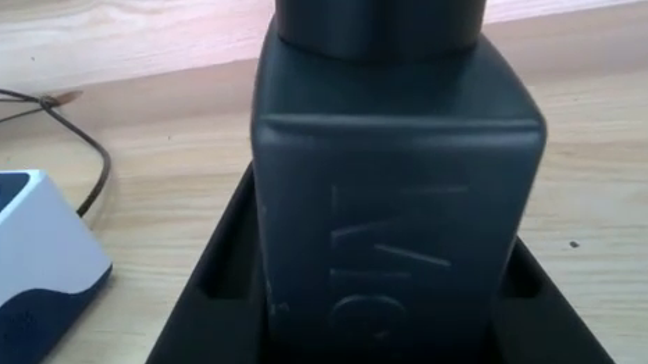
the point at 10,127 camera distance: 0.455 metres
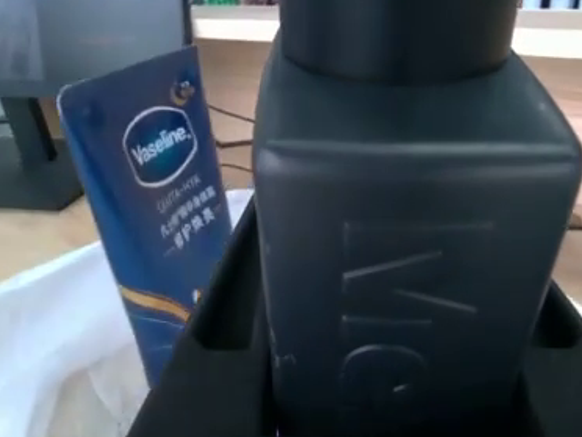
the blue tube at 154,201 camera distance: 0.191 metres
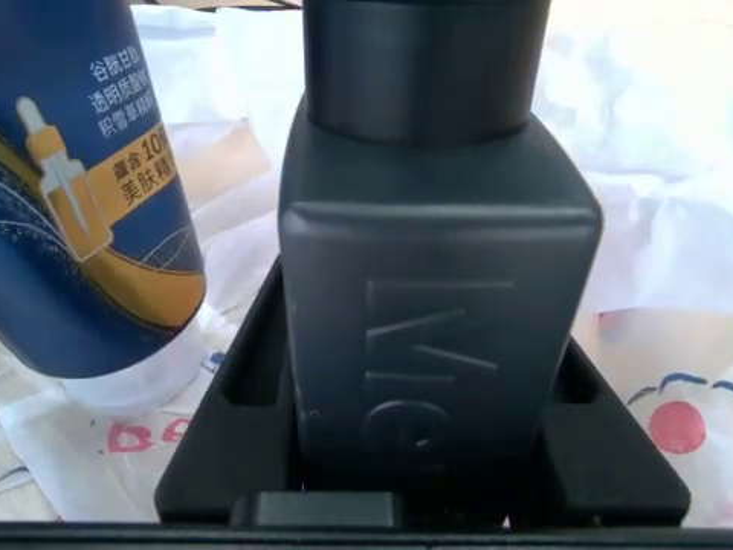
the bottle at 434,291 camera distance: 0.057 metres
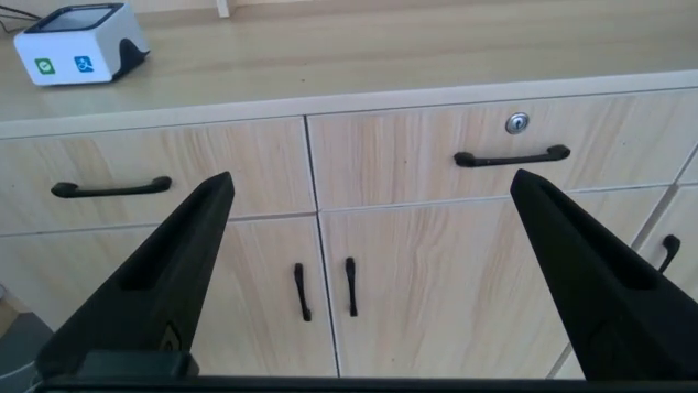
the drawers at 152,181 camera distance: 0.374 metres
